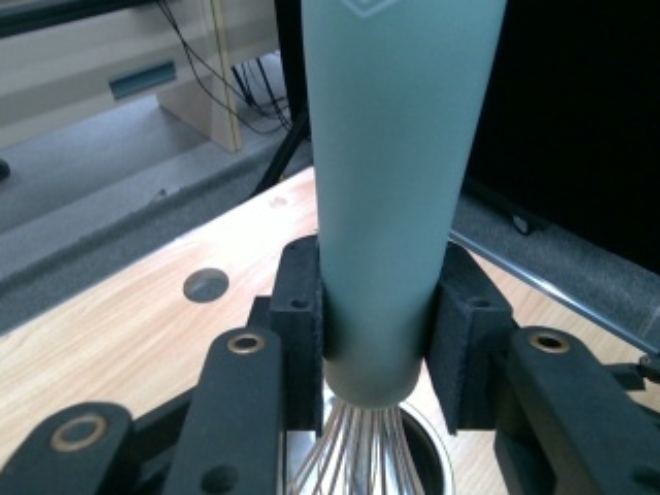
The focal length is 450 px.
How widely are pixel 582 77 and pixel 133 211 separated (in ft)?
4.263

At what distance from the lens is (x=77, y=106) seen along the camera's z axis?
4.033 ft

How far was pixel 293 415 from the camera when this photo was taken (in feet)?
0.263

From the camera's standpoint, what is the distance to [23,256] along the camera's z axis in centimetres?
128.9

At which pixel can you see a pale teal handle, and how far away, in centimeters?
(390, 186), 6.8 centimeters

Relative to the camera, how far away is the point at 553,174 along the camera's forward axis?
1.170m

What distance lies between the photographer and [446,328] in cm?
8.5

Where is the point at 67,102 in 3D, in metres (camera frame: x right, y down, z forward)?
(-0.718, -0.397, 1.204)

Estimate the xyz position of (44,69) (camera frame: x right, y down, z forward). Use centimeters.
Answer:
(-73.3, -45.8, 112.9)

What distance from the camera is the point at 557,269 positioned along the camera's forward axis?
130.1 centimetres

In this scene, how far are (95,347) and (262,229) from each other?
219 millimetres

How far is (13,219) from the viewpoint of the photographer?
1405mm

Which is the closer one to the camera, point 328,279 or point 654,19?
point 328,279

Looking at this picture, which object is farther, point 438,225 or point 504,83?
point 504,83

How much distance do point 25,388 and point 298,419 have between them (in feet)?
1.388

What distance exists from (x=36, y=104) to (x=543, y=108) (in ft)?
4.238

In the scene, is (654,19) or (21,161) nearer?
(654,19)

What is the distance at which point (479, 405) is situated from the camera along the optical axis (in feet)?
0.265
